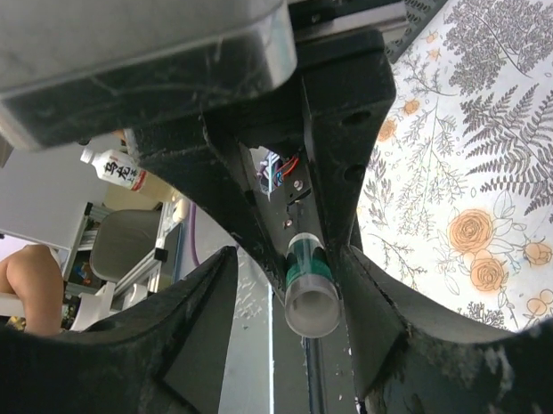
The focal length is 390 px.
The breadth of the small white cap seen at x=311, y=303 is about 1.9 centimeters.
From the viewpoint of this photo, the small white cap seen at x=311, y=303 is 13.4 centimeters away.
